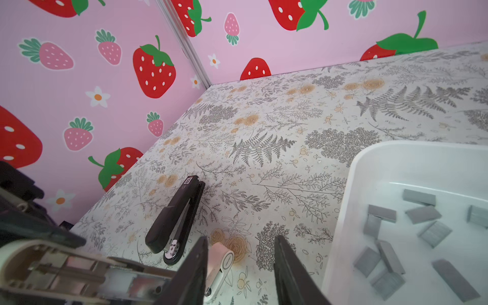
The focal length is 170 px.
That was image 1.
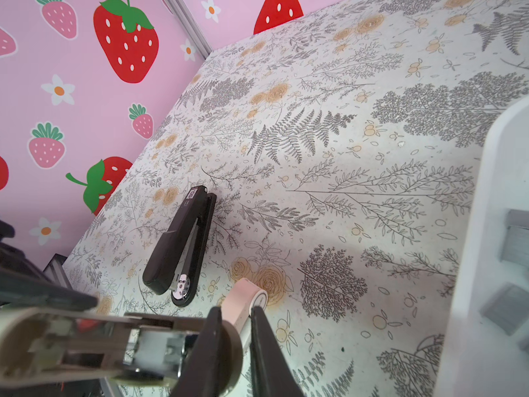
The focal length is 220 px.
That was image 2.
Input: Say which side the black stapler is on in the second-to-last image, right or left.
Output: left
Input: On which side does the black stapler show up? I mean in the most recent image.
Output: left
